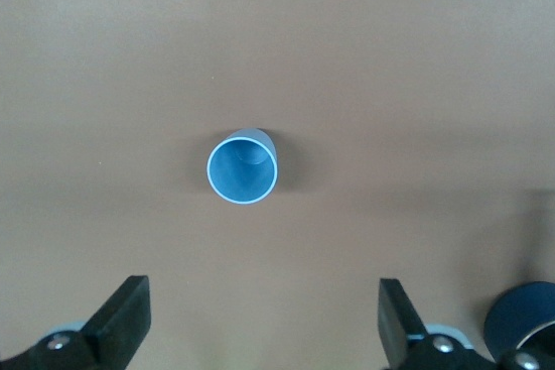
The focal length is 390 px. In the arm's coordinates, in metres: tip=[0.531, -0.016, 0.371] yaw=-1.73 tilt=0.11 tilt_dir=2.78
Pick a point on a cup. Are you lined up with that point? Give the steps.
Cup: pixel (243, 163)
Going straight down, the gripper lands at: (289, 127)
Gap right in the image: about -0.063 m
Gap up in the image: about -0.049 m
Image right, in the arm's axes = (cos(yaw), sin(yaw)) = (cos(-1.73), sin(-1.73)) = (-0.159, -0.987)
Image up, in the arm's axes = (-sin(yaw), cos(yaw)) = (0.987, -0.159)
Move = gap right * image right + gap up * image up = -0.063 * (-0.159, -0.987) + (-0.049) * (0.987, -0.159) = (-0.038, 0.070) m
Target = tip + move = (0.531, -0.016) + (-0.038, 0.070) = (0.493, 0.054) m
Distance to move = sqrt((-0.038)^2 + 0.070^2) = 0.080 m
Lined up (within 0.02 m)? 0.080 >= 0.02, so no
